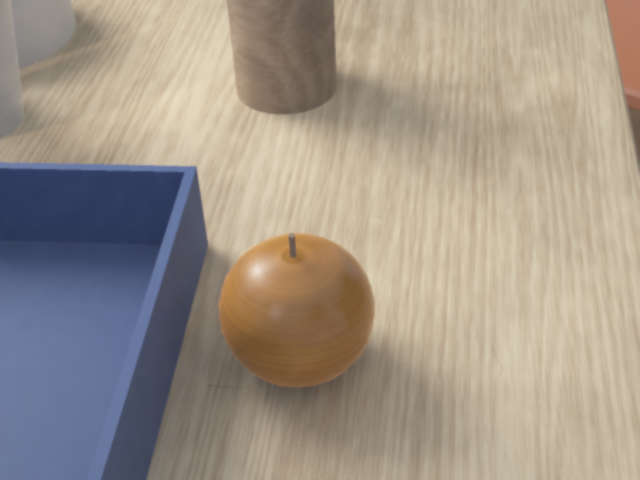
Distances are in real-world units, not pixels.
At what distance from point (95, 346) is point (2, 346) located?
0.039 meters

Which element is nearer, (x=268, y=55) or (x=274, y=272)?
(x=274, y=272)

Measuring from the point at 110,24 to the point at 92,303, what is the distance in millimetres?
264

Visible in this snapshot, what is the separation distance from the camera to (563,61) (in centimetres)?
56.7

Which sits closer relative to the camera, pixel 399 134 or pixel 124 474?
pixel 124 474

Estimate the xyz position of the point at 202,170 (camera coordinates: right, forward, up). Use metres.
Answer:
(-0.061, 0.499, 0.036)

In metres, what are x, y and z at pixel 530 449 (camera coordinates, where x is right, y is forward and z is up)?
(0.078, 0.358, -0.078)

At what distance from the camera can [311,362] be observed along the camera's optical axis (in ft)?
1.165

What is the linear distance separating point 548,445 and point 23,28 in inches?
15.44

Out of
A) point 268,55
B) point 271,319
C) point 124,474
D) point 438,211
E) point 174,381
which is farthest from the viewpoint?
point 268,55

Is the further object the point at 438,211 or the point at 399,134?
the point at 399,134

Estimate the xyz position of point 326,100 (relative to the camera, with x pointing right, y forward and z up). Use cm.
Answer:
(0.4, 54.3, 7.8)

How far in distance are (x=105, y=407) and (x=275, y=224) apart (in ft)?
0.423

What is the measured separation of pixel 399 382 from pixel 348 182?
0.438ft

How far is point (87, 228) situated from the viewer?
448mm

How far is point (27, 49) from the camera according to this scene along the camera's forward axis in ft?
1.905

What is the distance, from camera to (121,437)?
0.321 m

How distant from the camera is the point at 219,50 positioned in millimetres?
592

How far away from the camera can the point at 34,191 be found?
43.6 centimetres

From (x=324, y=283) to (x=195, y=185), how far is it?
97 millimetres

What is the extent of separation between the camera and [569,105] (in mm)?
532

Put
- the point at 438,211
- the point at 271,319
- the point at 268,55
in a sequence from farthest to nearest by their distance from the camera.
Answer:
the point at 268,55
the point at 438,211
the point at 271,319

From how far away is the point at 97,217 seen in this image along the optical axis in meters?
0.443
